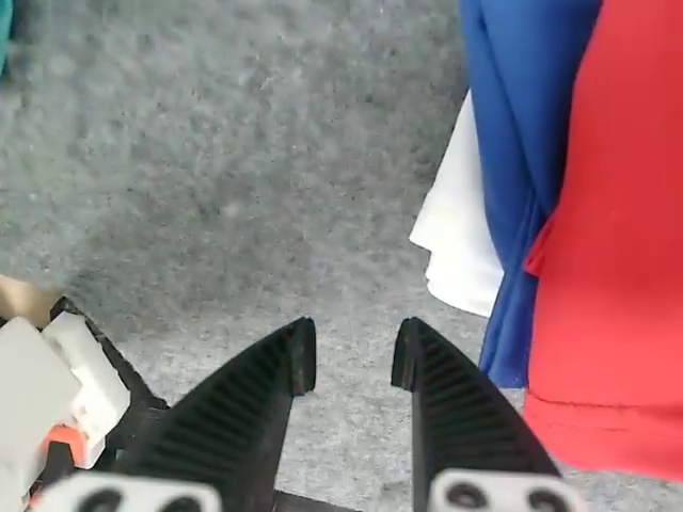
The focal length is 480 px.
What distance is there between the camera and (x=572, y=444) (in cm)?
15.2

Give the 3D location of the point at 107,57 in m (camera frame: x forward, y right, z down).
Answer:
(0.169, -0.086, -0.070)

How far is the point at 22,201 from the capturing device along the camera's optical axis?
0.196 metres

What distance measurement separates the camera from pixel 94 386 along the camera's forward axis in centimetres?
22.1

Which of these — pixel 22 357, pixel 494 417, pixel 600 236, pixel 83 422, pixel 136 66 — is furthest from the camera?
pixel 83 422

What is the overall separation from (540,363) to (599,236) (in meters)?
0.044

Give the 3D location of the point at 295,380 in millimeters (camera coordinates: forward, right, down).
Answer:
(120, -14, 31)

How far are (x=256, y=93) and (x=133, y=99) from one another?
0.045m

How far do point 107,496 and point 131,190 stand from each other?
5.67 inches

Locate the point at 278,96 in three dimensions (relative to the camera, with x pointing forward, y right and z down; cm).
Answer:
(17.2, -2.6, -5.7)

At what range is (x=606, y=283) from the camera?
0.399 ft

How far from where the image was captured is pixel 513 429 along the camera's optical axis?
0.090 meters

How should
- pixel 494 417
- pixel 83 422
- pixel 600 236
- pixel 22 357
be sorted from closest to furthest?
1. pixel 494 417
2. pixel 600 236
3. pixel 22 357
4. pixel 83 422

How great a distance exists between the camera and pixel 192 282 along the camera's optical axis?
0.209 meters

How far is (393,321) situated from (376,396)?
0.145 ft

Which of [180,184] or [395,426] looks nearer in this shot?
[180,184]

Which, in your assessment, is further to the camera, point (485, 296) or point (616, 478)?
point (616, 478)

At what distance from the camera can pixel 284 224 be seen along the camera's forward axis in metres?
0.194

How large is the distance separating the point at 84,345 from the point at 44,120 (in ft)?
0.327

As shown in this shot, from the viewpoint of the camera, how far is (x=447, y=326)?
212 mm

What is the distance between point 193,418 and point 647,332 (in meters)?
0.109

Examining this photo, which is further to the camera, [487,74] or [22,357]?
[22,357]

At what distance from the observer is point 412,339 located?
0.124 meters
